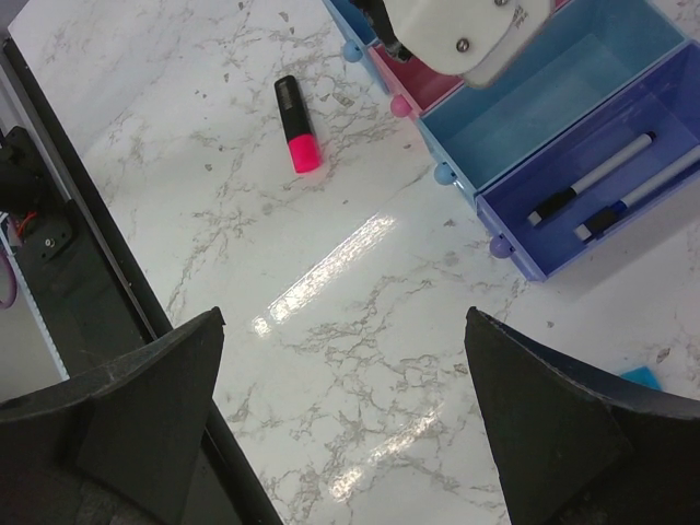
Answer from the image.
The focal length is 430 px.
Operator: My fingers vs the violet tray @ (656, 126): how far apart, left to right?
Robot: Close to 9.8 in to the right.
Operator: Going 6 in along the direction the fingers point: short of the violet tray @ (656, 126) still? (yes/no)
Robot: Yes.
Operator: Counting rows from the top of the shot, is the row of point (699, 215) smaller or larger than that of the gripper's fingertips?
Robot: The row number is smaller for point (699, 215).
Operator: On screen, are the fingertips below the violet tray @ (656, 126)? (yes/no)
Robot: Yes.
